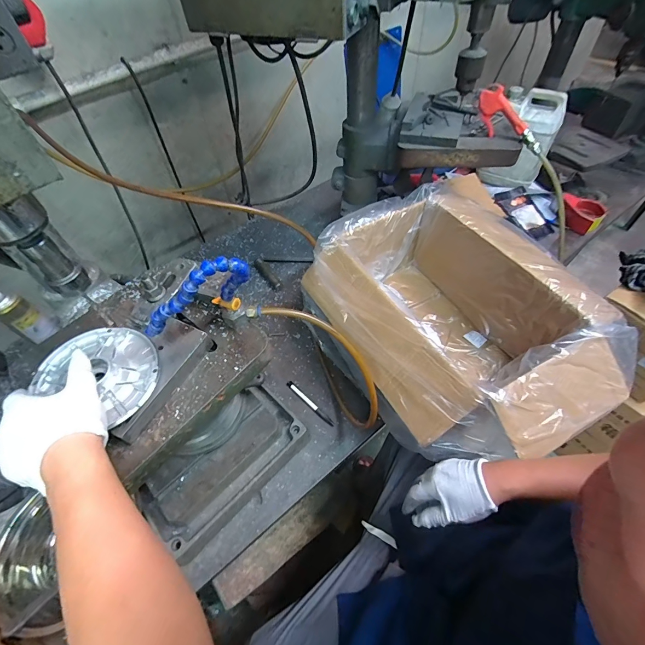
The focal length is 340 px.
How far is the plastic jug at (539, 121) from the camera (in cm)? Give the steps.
Edges: (546, 89), (500, 187)
Physical size ≈ 33.3 cm
Apparent size = √((546 − 500)² + (187 − 89)²) = 108 px
Distance = focal length × physical size ÷ apparent size = 340 × 33.3 ÷ 108 = 104.8 cm
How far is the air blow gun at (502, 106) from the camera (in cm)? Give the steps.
Edges: (492, 85), (535, 155)
Physical size ≈ 17.8 cm
Apparent size = √((535 − 492)² + (155 − 85)²) = 82 px
Distance = focal length × physical size ÷ apparent size = 340 × 17.8 ÷ 82 = 73.8 cm
